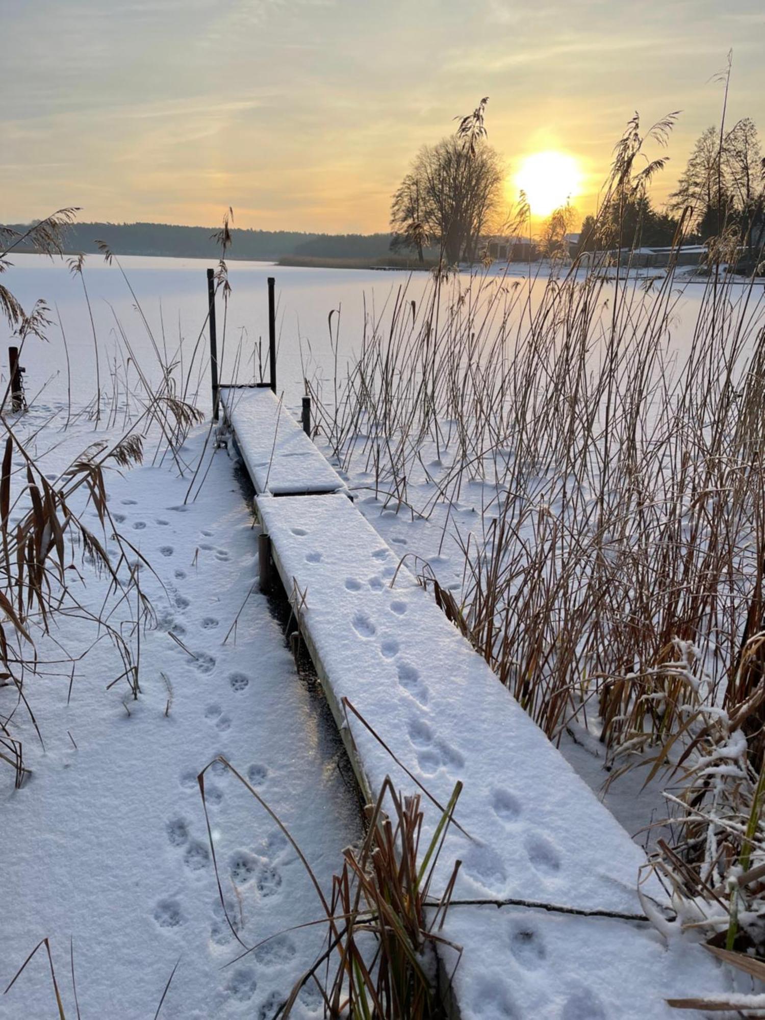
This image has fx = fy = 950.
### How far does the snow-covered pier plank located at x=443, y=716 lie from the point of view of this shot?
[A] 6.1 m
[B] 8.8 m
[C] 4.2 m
[C] 4.2 m

